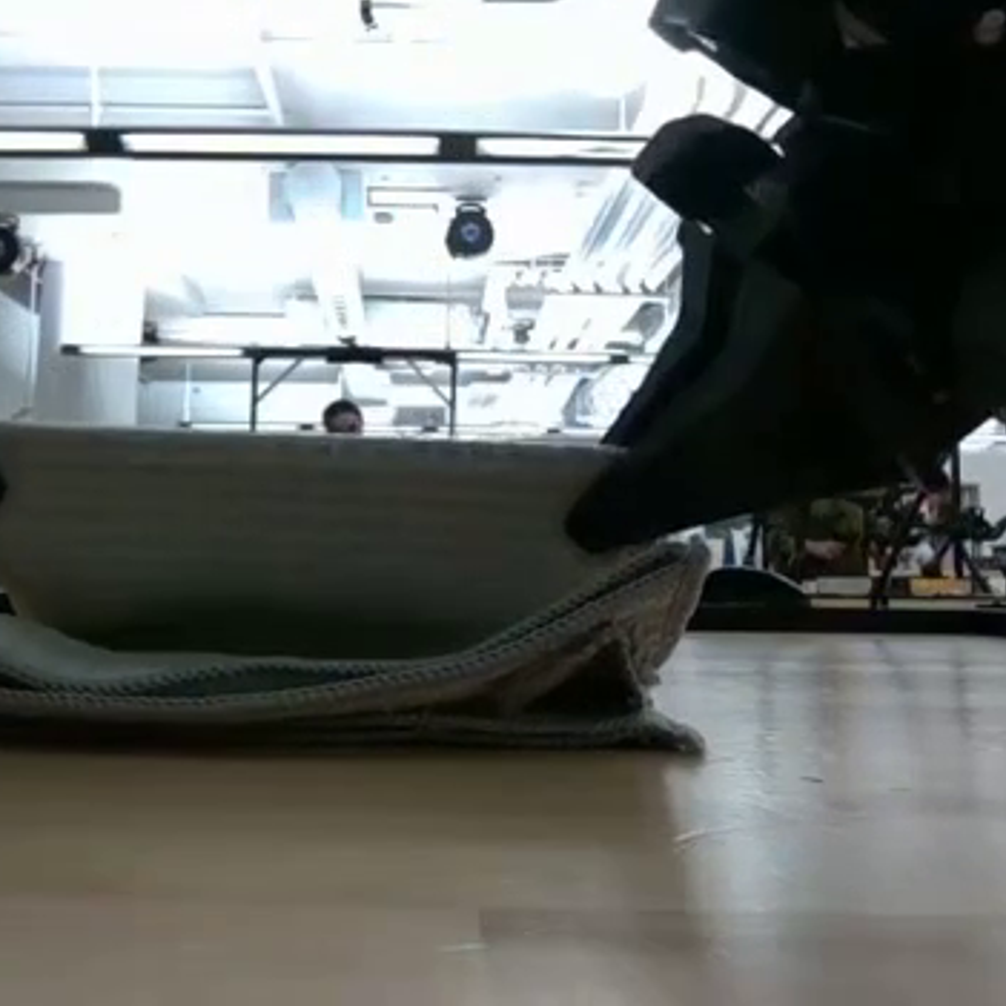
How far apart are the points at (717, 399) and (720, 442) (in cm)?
1.0
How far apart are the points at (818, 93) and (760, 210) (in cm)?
4.4
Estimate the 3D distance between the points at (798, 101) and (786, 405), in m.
0.067
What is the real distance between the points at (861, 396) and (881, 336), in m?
0.019
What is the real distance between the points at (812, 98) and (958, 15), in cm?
4.8
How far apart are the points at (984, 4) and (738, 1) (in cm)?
3.8
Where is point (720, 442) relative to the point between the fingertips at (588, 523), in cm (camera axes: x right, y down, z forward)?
2.5, -1.9, -2.4
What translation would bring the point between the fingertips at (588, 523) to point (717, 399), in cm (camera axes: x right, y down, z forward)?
2.3, -2.8, -2.8
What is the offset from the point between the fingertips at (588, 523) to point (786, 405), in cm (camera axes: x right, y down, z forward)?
3.9, -2.7, -2.6
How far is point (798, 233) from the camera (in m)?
0.217
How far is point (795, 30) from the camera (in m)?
0.162
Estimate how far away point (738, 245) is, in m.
0.224
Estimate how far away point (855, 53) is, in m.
0.165
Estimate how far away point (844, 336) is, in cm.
17.6
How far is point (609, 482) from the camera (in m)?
0.226
